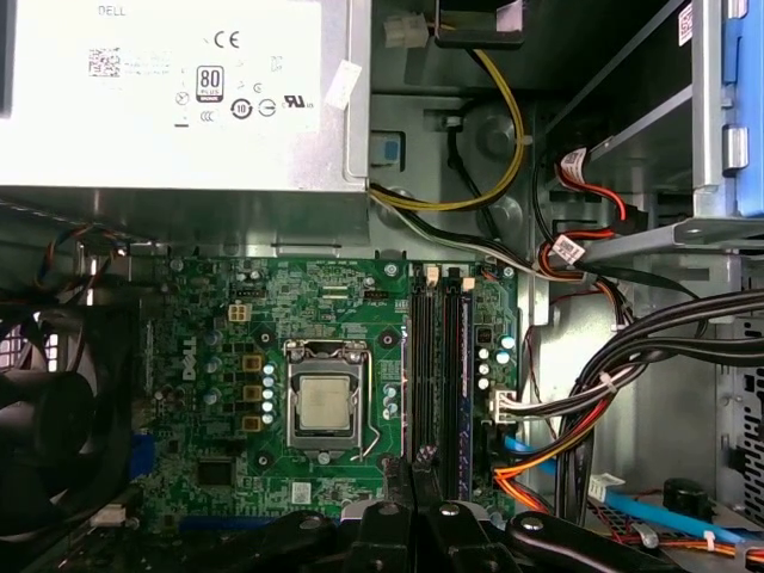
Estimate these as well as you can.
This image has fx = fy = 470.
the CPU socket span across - 4.4 cm.
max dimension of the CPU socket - 6.6 cm.
